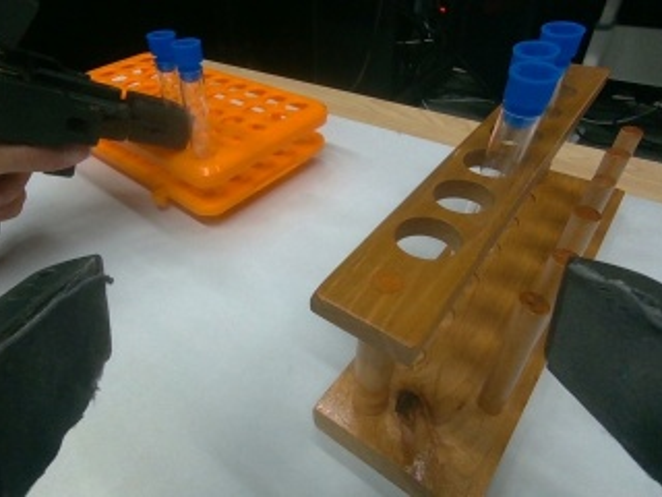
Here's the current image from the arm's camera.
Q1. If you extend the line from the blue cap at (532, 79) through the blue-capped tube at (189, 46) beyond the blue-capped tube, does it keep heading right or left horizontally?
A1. left

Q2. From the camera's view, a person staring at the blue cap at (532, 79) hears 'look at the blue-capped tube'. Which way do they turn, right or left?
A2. left

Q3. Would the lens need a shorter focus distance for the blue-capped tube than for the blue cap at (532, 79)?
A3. no

